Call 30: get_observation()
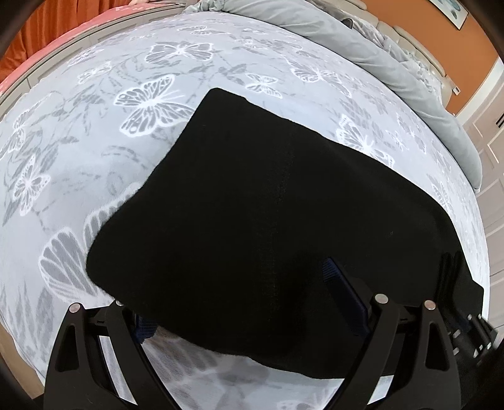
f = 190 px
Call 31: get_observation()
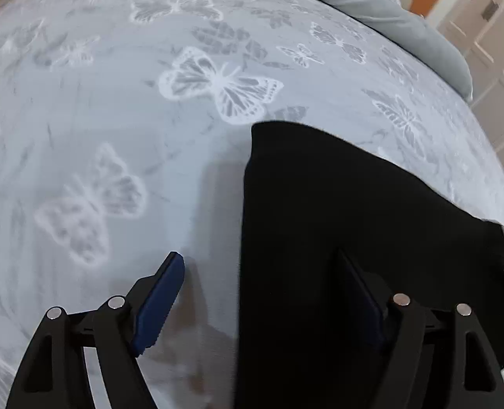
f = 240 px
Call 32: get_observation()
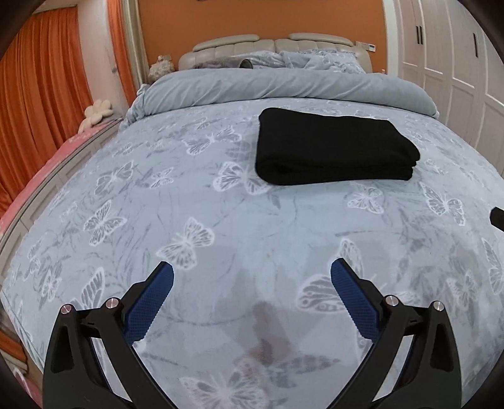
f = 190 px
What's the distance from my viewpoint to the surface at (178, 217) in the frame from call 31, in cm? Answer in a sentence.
The distance from the camera to the surface at (178, 217) in the frame from call 31 is 14 centimeters.
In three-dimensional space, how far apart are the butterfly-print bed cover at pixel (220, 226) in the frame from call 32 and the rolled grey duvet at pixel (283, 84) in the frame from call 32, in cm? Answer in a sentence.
The actual distance between the butterfly-print bed cover at pixel (220, 226) in the frame from call 32 and the rolled grey duvet at pixel (283, 84) in the frame from call 32 is close to 80 centimeters.
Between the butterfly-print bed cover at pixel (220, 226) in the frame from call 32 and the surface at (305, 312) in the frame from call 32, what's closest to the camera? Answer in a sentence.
Comparing how far the butterfly-print bed cover at pixel (220, 226) in the frame from call 32 and the surface at (305, 312) in the frame from call 32 are from the camera, the nearer is the surface at (305, 312) in the frame from call 32.
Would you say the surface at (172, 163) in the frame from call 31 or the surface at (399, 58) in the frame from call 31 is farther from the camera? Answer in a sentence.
Ranking the surface at (172, 163) in the frame from call 31 and the surface at (399, 58) in the frame from call 31 by depth, the farther comes out as the surface at (399, 58) in the frame from call 31.
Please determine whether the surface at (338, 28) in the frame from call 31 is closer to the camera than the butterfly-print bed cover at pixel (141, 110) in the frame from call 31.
no
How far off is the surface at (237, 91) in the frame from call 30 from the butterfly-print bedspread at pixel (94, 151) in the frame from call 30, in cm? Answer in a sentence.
The distance of the butterfly-print bedspread at pixel (94, 151) in the frame from call 30 from the surface at (237, 91) in the frame from call 30 is about 18 centimeters.
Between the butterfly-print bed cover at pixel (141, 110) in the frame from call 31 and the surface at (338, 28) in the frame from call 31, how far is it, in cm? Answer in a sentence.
distance from the surface at (338, 28) in the frame from call 31 to the butterfly-print bed cover at pixel (141, 110) in the frame from call 31 is roughly 49 centimeters
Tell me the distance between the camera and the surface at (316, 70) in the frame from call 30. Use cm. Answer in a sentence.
The distance from the camera to the surface at (316, 70) in the frame from call 30 is 33 centimeters.
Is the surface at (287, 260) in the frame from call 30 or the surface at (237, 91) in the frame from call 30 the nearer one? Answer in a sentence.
Checking the surface at (287, 260) in the frame from call 30 against the surface at (237, 91) in the frame from call 30, the one with less depth is the surface at (287, 260) in the frame from call 30.
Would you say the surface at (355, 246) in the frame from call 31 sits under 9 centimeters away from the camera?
no
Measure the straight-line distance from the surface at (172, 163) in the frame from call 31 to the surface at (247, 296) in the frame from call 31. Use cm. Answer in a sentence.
The straight-line distance between the surface at (172, 163) in the frame from call 31 and the surface at (247, 296) in the frame from call 31 is 9 centimeters.
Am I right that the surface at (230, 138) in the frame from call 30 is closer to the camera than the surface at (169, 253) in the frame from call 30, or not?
no
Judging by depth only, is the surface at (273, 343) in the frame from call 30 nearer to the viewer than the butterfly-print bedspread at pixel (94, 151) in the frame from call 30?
yes
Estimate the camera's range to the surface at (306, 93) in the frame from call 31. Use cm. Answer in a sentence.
The camera is separated from the surface at (306, 93) in the frame from call 31 by 23 centimeters.
